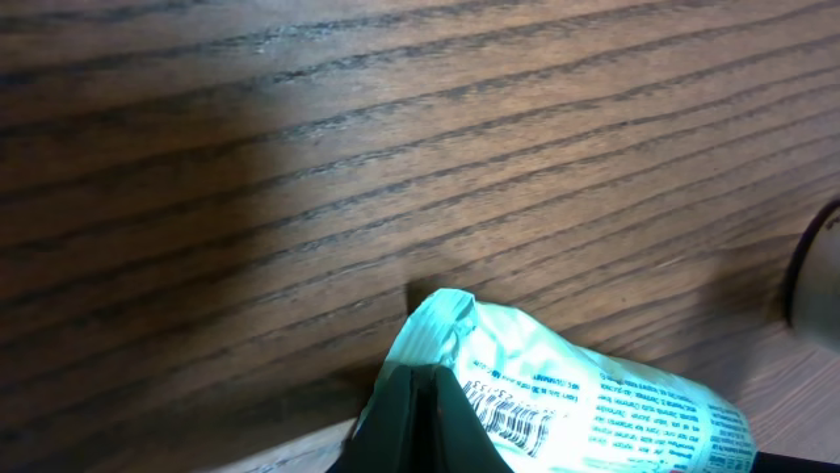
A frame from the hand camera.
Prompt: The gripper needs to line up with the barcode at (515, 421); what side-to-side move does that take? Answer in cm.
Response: 2.3 cm right

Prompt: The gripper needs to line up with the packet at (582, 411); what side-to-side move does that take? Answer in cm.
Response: 4.0 cm right

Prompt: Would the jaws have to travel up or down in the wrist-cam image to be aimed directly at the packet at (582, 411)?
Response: down

